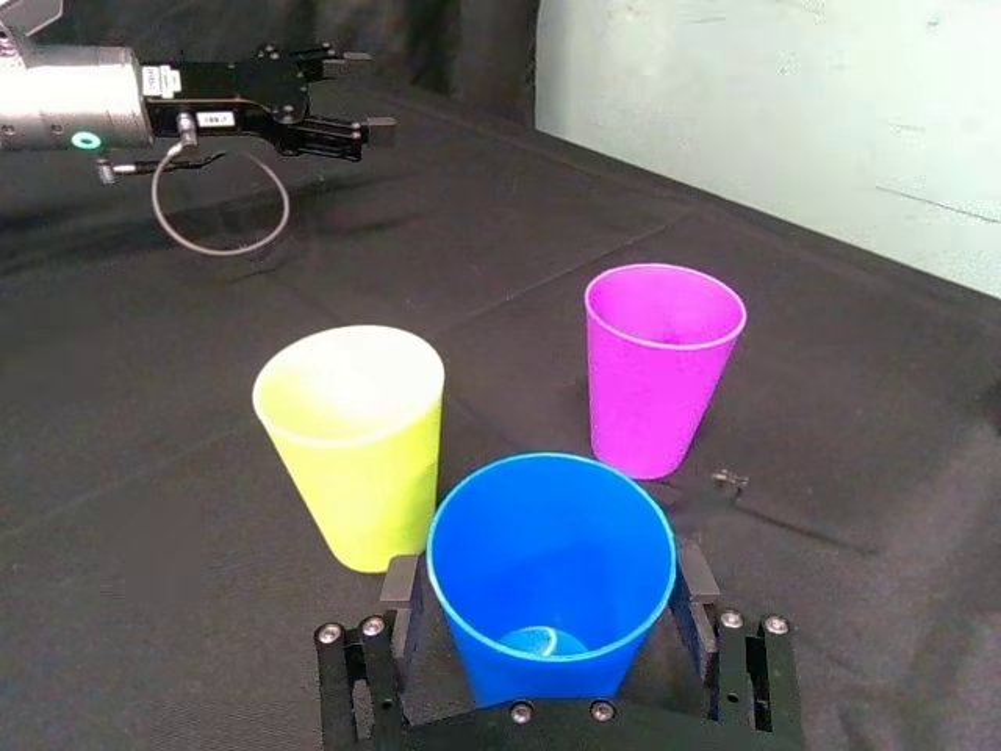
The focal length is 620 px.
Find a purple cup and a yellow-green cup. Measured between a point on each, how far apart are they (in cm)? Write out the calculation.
Purple cup: at (665, 324), depth ≈ 28.5 cm
Yellow-green cup: at (349, 398), depth ≈ 23.8 cm
Offset in the image plane ≈ 13.8 cm
Depth offset = 28.5 - 23.8 = 4.7 cm
Straight-line distance = √(offset in the image plane² + depth offset²) = √(13.8² + 4.7²) = 14.6 cm
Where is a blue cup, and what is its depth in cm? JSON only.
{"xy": [551, 551], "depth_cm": 19.1}
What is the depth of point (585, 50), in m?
0.917
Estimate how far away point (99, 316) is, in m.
0.386
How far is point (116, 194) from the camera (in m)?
0.533
